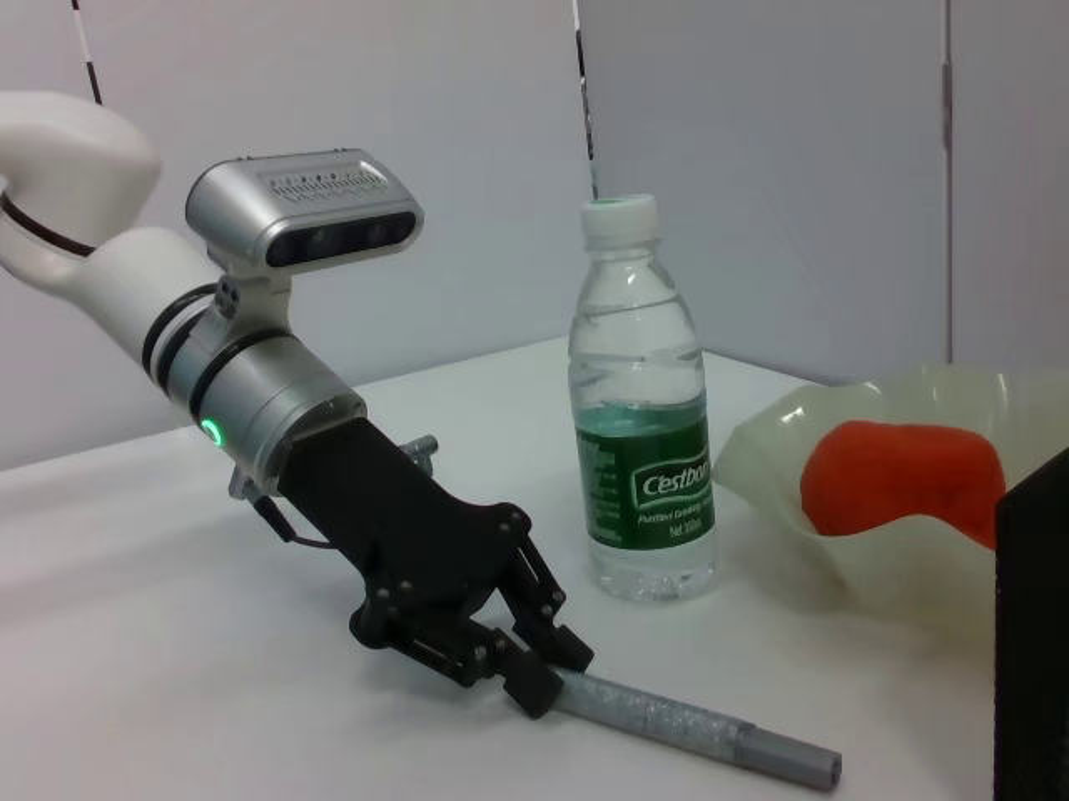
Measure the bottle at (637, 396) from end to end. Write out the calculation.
Real span ≈ 17.5 cm
Opposite edges: (623, 198), (653, 599)
Span in pixels = √((653 - 623)² + (599 - 198)²) = 402 px
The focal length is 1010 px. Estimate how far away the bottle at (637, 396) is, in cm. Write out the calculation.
Distance = focal length · real span / span in pixels = 1010 · 17.5 / 402 = 44.0 cm
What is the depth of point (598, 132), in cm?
92.1
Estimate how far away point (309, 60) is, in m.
0.825
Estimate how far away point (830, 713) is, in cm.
36.3
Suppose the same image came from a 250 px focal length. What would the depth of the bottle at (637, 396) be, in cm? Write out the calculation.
Distance = focal length · real span / span in pixels = 250 · 17.5 / 402 = 10.9 cm
